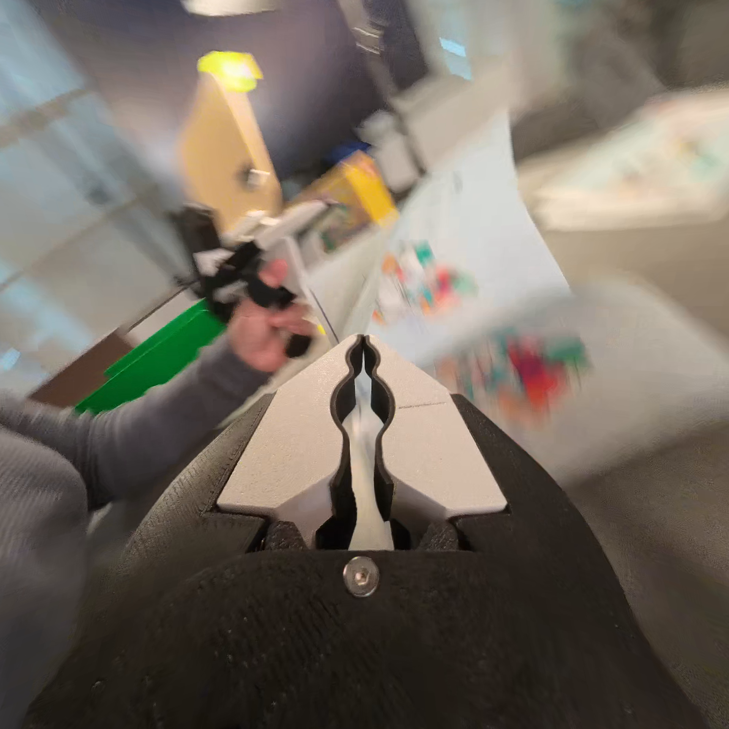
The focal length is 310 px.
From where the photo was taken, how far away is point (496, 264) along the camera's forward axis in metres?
0.21

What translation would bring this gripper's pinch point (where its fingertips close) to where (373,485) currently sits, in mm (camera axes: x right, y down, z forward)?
(6, 85, 27)

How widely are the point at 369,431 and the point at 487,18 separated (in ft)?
18.90

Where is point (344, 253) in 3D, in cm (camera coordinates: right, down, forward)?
(-1.5, -8.5, 23.4)

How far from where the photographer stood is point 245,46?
137.5 cm

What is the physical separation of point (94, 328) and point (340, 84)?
2.56m

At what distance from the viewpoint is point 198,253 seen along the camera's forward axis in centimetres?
32.0

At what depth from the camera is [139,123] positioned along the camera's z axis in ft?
4.17

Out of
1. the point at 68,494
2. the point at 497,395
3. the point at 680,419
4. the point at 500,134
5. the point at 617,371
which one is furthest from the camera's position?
the point at 68,494

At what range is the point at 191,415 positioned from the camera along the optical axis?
337mm

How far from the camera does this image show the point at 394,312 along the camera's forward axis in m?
0.22

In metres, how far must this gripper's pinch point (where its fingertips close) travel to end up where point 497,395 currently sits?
0.08

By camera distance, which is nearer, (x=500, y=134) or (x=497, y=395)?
(x=497, y=395)

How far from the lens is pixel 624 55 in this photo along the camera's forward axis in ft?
4.92

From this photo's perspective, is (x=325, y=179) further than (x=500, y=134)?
Yes

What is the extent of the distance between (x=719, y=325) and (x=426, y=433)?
159mm

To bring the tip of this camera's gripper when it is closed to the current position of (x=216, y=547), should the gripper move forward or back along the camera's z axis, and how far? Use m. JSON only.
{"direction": "back", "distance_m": 0.095}

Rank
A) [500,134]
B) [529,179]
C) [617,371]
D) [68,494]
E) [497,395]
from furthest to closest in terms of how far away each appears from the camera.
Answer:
[529,179]
[68,494]
[500,134]
[497,395]
[617,371]

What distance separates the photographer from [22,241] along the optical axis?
219.9 cm

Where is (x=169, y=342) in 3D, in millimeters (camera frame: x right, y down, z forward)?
(-295, -33, 463)

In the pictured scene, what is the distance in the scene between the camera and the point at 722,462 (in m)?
0.11

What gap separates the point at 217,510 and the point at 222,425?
1.080 feet

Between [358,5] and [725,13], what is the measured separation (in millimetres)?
3348

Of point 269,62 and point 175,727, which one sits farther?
point 269,62

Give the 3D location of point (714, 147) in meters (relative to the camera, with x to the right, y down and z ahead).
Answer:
(0.261, -0.162, 0.228)

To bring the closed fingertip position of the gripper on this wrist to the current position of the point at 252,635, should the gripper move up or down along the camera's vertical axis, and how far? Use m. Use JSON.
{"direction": "down", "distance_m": 0.052}

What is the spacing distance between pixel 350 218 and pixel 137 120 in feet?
4.83
